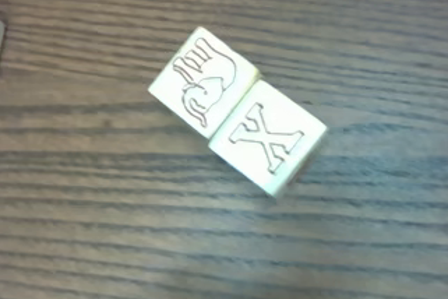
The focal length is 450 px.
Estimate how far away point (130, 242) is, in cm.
19.3
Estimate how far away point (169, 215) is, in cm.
19.1
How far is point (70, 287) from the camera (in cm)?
19.7
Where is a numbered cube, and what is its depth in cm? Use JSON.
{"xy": [267, 139], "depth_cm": 15.5}
